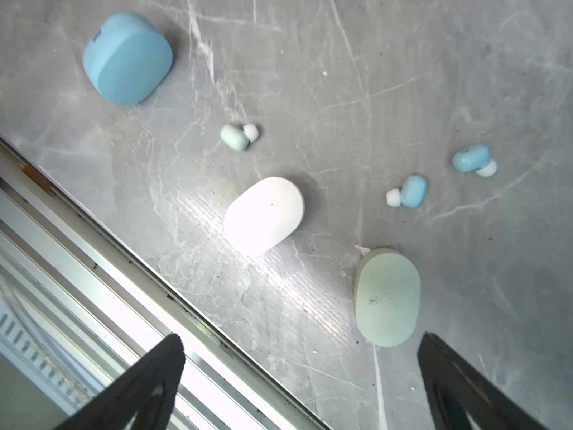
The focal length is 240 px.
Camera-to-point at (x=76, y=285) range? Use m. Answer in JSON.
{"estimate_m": 0.227}

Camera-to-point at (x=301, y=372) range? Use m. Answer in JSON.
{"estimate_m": 0.195}

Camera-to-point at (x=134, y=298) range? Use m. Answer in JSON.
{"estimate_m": 0.219}

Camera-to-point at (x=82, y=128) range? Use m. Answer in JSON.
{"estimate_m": 0.212}

